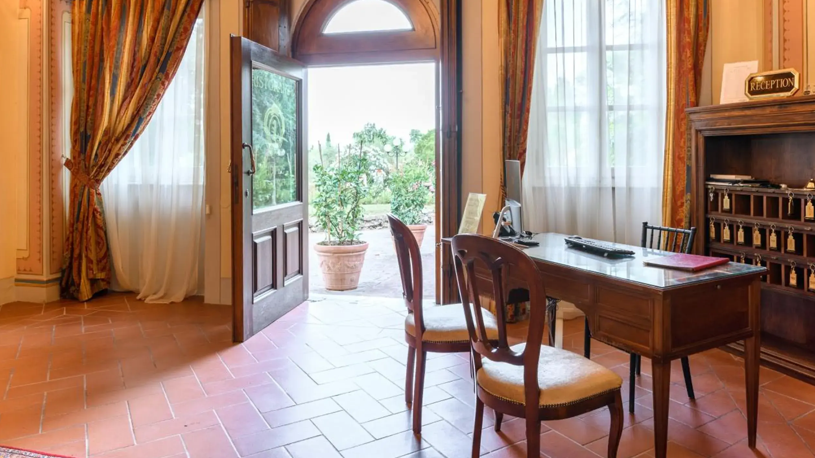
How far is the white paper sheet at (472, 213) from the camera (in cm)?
290.8
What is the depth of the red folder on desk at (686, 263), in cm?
242.4
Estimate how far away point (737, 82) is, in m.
3.621
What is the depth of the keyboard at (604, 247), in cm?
275.4
